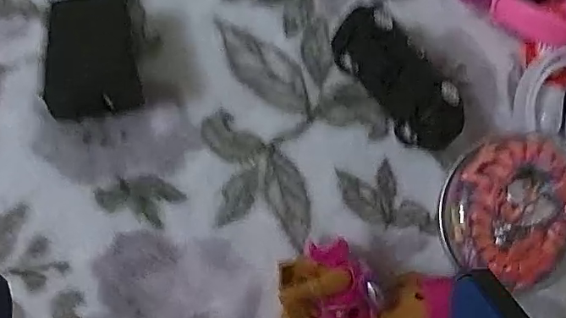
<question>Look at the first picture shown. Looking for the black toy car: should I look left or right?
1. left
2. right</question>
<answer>2. right</answer>
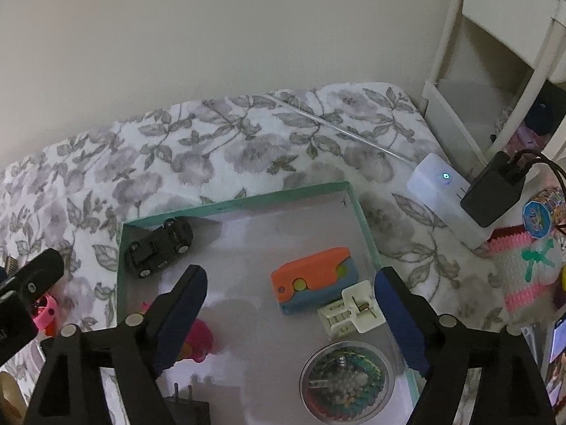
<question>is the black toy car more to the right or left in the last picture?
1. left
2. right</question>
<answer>1. left</answer>
